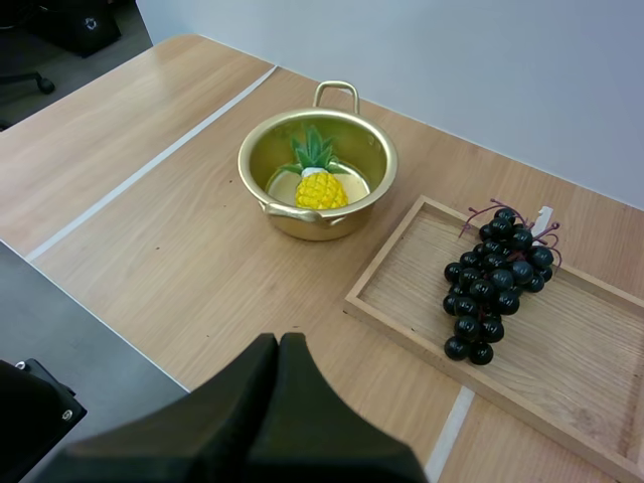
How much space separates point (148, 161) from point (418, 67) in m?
0.368

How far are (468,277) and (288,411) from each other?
0.313m

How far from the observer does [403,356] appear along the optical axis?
14.04 inches

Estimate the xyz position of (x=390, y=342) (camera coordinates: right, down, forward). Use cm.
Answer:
(6.2, 9.1, 36.4)

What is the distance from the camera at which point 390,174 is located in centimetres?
39.3

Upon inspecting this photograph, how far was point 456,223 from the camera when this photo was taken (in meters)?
0.429

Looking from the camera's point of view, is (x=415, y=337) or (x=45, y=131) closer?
(x=415, y=337)

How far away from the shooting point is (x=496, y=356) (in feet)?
1.144

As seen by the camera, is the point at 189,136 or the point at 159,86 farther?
the point at 159,86

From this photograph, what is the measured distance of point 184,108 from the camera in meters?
0.568

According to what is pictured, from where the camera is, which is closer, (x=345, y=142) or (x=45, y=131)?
(x=345, y=142)

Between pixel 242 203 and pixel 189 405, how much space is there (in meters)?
0.407

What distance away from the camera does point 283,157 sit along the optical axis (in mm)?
472

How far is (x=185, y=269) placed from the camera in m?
0.410

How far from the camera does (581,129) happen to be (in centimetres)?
43.5

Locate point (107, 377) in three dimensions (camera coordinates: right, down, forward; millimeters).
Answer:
(-613, 374, 1091)

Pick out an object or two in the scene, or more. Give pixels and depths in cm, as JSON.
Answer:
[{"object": "wooden tray", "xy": [565, 371], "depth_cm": 34.1}]

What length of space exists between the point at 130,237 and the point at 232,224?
0.114 m
